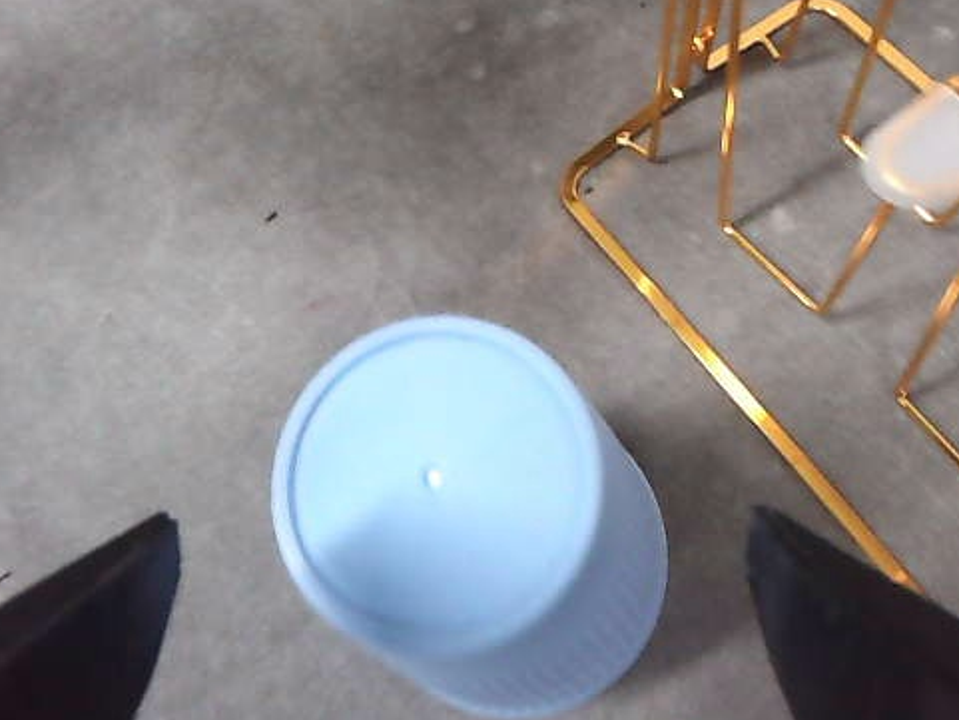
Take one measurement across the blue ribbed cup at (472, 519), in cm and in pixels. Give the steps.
Physical size: about 6.0 cm
Edge pixels: (376, 655), (570, 382)
Size in pixels = sqrt((570 - 376)^2 + (655 - 382)^2) = 335 px
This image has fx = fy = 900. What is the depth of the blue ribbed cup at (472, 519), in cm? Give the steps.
Distance = focal length * physical size / size in pixels = 900 * 6.0 / 335 = 16.1 cm
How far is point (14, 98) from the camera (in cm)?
38.6
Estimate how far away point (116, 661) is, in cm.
10.4
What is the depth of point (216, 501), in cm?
30.8
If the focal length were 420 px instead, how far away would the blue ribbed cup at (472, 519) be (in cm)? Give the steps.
Distance = focal length * physical size / size in pixels = 420 * 6.0 / 335 = 7.5 cm
